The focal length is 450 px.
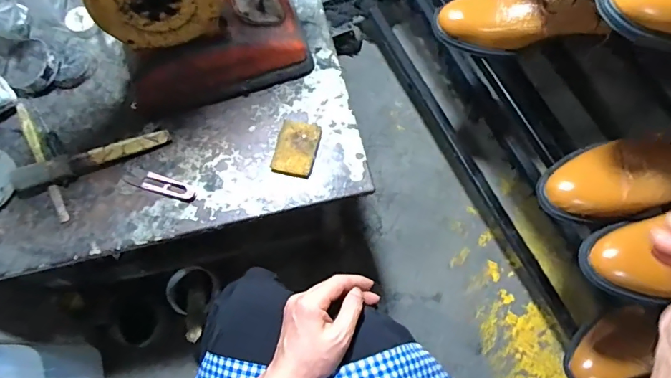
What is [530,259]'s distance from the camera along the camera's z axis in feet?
2.663

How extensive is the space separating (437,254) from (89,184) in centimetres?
64.7

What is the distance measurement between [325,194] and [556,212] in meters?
0.296

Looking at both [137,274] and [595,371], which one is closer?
[595,371]

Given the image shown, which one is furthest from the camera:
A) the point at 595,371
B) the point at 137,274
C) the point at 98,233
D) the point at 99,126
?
the point at 137,274

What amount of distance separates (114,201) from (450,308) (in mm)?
641

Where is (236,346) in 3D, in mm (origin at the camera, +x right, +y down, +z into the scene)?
(-110, 176, 497)

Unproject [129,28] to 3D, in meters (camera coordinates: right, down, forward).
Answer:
(-0.217, -0.169, 0.477)

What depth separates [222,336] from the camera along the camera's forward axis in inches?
19.21

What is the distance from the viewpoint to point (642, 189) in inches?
21.19

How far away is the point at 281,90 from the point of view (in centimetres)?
61.5

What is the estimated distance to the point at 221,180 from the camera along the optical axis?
573mm

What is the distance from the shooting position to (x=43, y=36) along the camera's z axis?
0.635 metres

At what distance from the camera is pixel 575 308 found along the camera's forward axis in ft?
2.892

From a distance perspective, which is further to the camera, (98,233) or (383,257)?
(383,257)

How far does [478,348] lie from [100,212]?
2.304 ft

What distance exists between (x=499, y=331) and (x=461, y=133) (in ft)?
1.440

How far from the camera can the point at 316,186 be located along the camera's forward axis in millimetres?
570

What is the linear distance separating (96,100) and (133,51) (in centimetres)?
13.3

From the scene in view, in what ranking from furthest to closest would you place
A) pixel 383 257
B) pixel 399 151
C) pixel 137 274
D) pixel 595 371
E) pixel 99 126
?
pixel 399 151, pixel 383 257, pixel 137 274, pixel 595 371, pixel 99 126

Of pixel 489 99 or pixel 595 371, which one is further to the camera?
pixel 489 99

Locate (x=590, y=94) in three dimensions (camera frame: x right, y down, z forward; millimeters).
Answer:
(371, -137, 665)

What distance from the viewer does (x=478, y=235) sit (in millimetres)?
943
